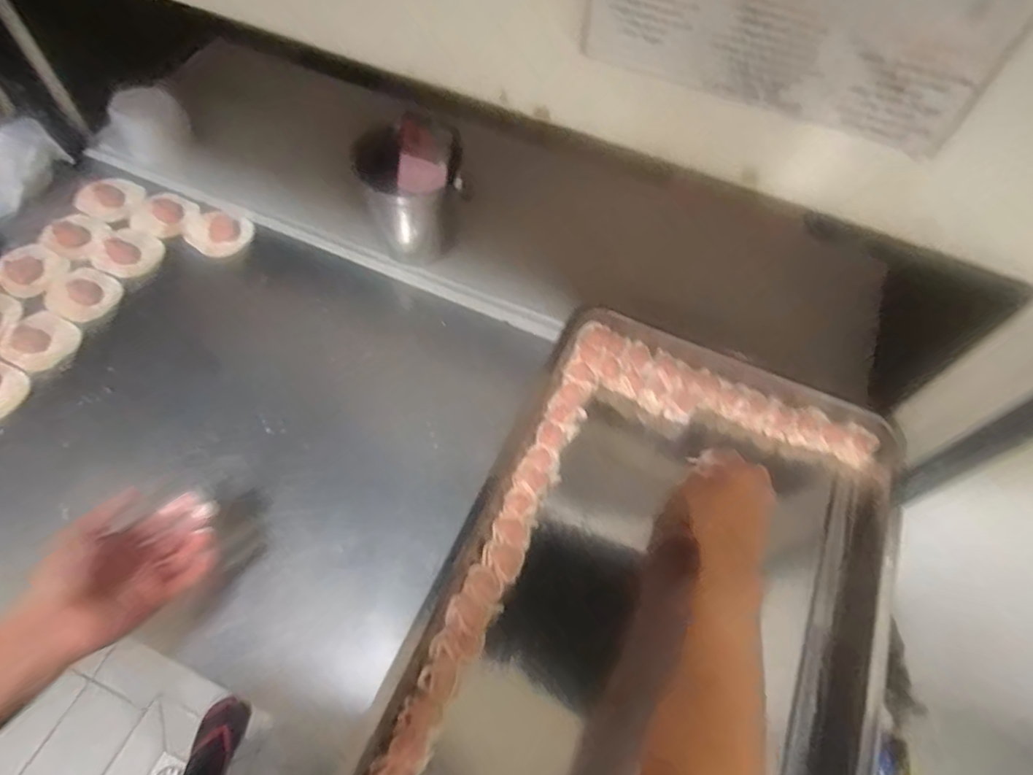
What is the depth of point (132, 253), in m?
0.756
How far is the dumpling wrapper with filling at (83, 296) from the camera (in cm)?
73.0
